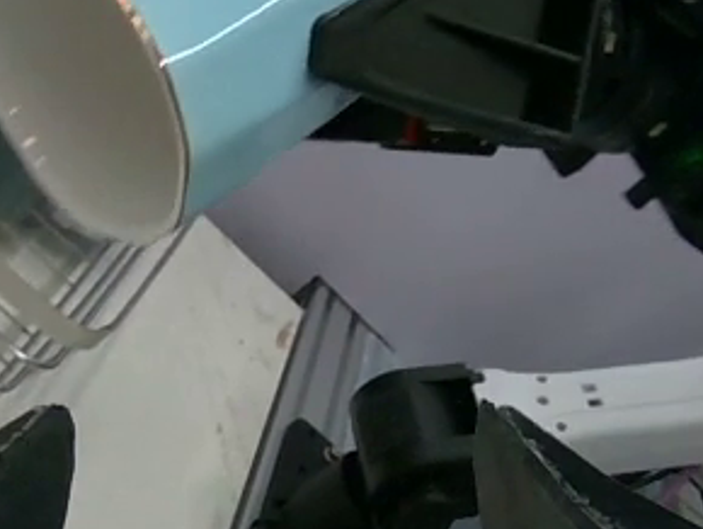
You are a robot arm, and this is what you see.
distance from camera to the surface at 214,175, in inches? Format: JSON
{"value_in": 8.2}
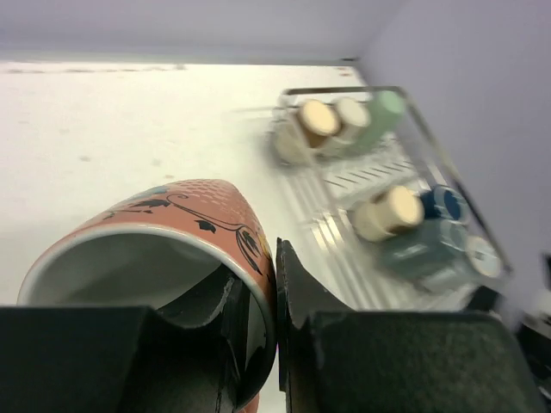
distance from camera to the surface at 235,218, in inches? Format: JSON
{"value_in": 5.4}
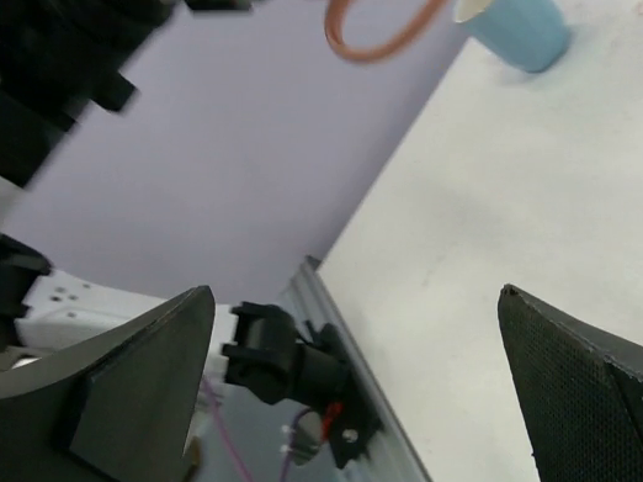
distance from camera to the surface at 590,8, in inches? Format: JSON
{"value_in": 19.8}
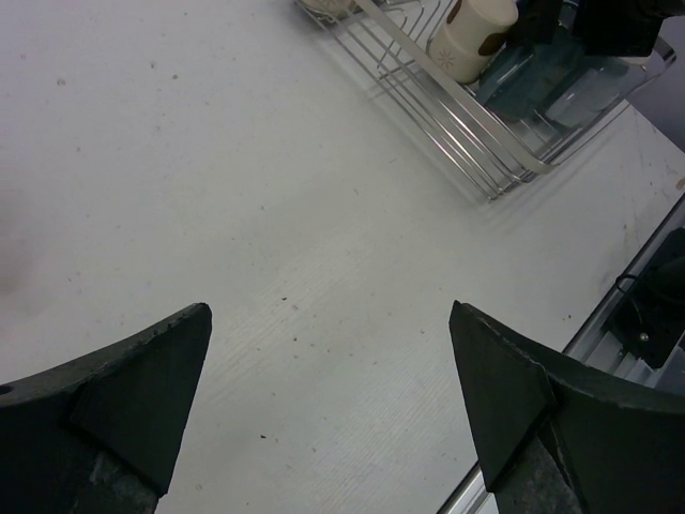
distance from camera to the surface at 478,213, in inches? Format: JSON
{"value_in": 18.7}
